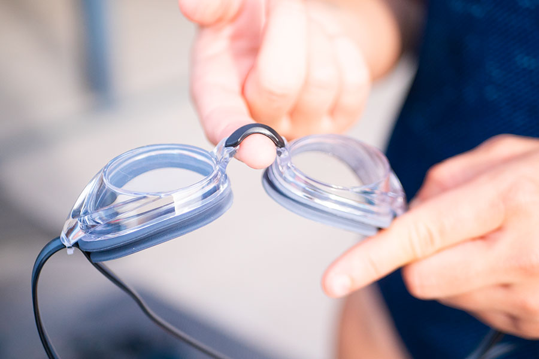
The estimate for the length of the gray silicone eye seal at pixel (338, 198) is 60 mm.
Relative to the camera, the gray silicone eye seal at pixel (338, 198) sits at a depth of 304 mm.
